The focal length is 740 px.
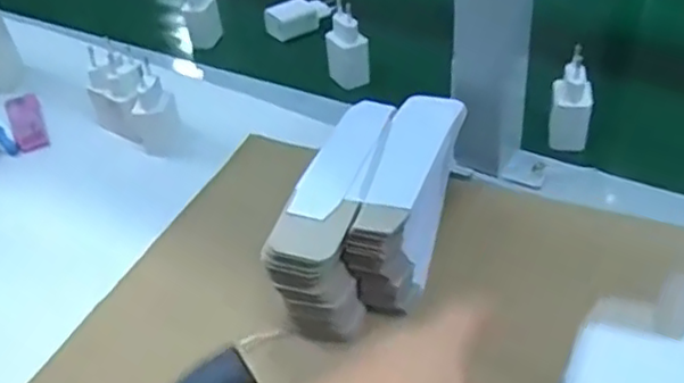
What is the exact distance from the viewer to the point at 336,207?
17.34 inches

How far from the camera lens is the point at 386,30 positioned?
204.9 centimetres

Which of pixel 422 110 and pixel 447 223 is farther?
pixel 447 223

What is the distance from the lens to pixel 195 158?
64.5cm

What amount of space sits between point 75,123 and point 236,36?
4.071ft

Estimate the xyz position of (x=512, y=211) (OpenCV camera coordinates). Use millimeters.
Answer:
(138, 17, 599)

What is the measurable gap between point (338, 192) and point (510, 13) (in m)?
0.183

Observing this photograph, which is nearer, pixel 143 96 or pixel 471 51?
pixel 471 51

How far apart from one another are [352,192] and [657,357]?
191 mm

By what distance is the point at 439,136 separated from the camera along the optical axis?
484mm

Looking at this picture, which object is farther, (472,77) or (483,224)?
(483,224)

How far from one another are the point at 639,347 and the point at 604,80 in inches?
27.45

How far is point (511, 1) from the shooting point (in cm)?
50.8

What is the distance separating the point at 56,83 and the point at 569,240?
0.475 meters

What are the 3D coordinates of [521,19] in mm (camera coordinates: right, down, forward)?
(125, -119, 516)

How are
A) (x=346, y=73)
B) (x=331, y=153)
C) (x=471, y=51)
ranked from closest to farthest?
(x=331, y=153) → (x=471, y=51) → (x=346, y=73)

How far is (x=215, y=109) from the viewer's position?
0.640 meters

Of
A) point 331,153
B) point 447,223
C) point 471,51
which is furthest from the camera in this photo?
point 447,223

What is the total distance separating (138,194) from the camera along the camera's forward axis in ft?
2.087

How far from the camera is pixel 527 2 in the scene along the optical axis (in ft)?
1.680

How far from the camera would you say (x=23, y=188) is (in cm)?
63.0

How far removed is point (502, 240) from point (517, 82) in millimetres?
134

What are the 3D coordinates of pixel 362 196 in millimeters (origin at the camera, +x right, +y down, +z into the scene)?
(12, 3, 441)
